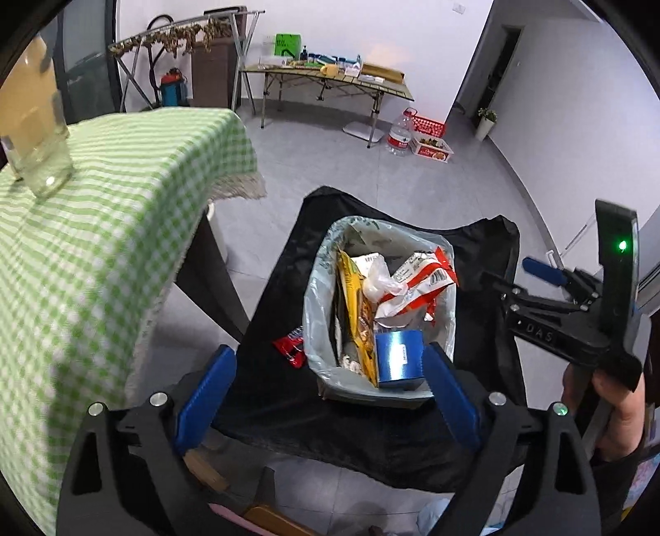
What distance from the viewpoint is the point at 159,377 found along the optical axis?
688 mm

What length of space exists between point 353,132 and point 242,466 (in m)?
2.04

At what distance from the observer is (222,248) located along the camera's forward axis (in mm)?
878

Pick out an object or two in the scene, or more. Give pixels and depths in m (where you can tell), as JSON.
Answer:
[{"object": "glass tumbler", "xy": [36, 156]}, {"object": "clear-lined trash bag", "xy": [317, 306]}, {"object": "green checked tablecloth", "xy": [104, 231]}, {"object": "black chair seat", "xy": [288, 396], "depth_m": 0.384}, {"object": "red packet", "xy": [291, 348], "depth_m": 0.457}]

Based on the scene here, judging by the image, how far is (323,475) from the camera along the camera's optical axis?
62.6 cm

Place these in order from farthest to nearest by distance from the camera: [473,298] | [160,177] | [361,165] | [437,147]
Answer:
[437,147], [361,165], [473,298], [160,177]

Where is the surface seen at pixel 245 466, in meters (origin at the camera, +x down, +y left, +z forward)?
(0.590, 0.256, 0.598)

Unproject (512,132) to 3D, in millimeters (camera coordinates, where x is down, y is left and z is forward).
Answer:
(-1646, -2101, 1938)

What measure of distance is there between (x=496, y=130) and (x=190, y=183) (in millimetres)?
3550

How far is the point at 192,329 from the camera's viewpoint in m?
0.81

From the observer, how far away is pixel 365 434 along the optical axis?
343 mm

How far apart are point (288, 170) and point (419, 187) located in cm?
82.0

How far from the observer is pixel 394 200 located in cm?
134.2

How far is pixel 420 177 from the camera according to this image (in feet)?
5.05

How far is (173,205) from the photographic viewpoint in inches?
6.78

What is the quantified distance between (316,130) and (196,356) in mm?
1662

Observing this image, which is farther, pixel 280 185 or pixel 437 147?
pixel 437 147

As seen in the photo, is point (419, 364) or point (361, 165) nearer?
point (419, 364)
